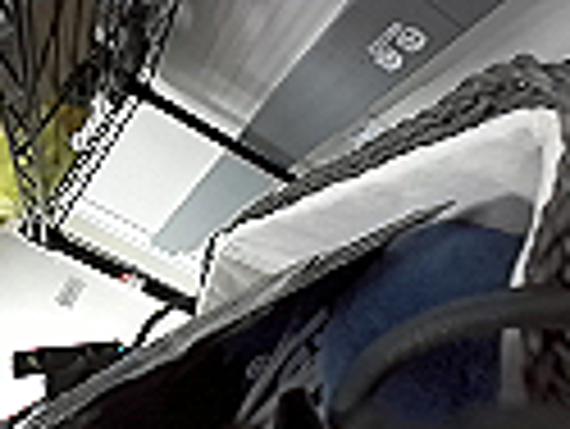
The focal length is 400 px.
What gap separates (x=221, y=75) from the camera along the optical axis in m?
0.70

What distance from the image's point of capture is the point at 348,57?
0.54 metres

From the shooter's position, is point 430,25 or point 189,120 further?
point 189,120

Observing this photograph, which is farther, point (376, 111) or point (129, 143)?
point (129, 143)

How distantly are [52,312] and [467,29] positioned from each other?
2.79m

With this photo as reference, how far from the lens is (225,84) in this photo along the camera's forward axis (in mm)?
721

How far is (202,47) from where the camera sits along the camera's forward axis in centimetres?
66.7

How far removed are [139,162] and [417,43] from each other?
30.72 inches

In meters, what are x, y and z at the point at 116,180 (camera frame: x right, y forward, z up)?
(-0.524, 1.196, 0.106)

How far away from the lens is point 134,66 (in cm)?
64.4

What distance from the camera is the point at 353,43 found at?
522mm

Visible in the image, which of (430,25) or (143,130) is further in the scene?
(143,130)

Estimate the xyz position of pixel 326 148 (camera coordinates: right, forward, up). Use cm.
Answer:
(7.8, 78.1, 12.8)

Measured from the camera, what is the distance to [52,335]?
96.22 inches

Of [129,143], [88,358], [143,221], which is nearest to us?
[88,358]

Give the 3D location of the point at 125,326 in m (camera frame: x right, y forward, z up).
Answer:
(-1.087, 2.617, -0.762)

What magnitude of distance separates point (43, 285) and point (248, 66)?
2.50 meters

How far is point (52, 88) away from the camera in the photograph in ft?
1.08

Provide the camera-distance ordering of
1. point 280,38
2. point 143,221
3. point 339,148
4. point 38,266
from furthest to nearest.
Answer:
point 38,266
point 143,221
point 339,148
point 280,38

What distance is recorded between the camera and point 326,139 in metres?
0.71

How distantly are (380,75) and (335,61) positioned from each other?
6.4 cm

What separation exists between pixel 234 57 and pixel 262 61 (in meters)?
0.05

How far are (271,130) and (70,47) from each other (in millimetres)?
440
